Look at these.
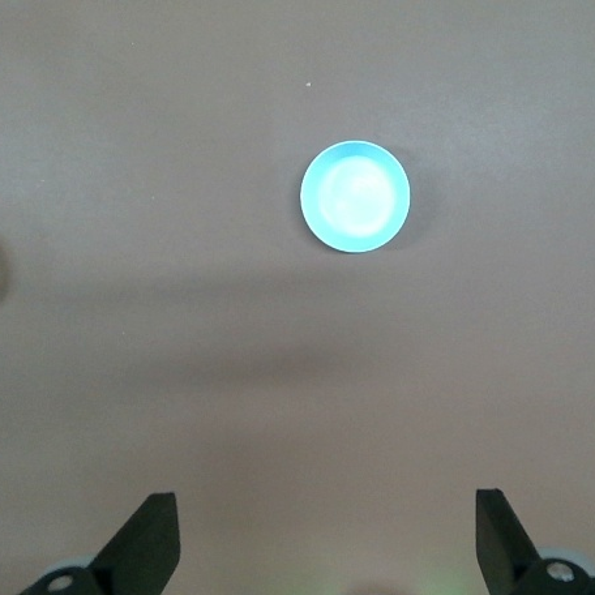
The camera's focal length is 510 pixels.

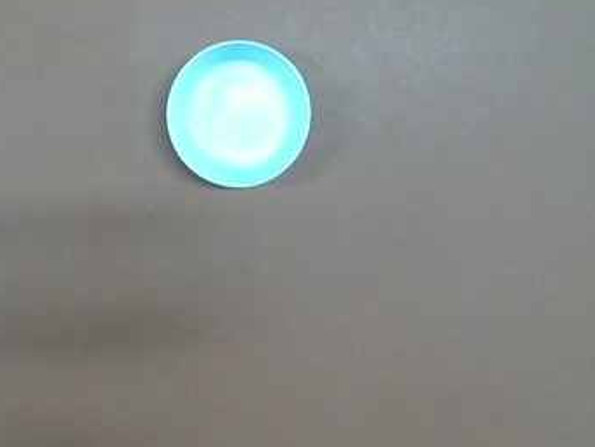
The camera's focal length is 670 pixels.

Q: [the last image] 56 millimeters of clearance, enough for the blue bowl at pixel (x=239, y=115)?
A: no
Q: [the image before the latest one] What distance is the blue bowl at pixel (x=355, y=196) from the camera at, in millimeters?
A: approximately 587 millimeters
